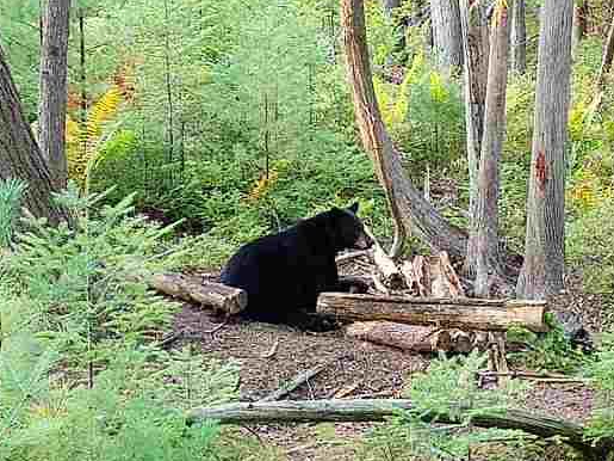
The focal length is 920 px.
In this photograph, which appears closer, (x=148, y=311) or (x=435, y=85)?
(x=148, y=311)

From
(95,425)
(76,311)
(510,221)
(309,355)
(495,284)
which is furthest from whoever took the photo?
(510,221)

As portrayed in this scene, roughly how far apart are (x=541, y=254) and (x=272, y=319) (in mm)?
2621

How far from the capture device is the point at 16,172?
6859mm

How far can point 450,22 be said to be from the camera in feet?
49.6

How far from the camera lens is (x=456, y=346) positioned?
7497 millimetres

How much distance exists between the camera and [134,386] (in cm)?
449

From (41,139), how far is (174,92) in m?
3.61

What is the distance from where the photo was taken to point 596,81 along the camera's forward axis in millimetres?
15328

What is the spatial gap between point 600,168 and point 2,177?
991cm

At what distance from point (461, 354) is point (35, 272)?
3887 mm

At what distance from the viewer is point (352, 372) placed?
7.30 meters

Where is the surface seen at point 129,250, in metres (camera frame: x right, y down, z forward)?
(-1.10, 0.12, 5.82)

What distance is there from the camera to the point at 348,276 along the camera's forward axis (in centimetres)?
978

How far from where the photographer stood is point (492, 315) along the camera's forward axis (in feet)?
24.1

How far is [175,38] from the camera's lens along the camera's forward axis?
1161cm

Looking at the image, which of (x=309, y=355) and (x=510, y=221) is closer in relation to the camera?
(x=309, y=355)

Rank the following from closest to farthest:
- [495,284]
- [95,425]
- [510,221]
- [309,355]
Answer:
[95,425] < [309,355] < [495,284] < [510,221]

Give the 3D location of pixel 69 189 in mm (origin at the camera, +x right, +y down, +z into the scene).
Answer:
(-1217, -213, 4816)

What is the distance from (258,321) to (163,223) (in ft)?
11.4

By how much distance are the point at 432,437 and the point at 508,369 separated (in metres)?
2.84

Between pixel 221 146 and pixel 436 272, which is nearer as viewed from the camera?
pixel 436 272

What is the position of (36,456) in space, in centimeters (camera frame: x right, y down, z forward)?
(-111, 93, 387)
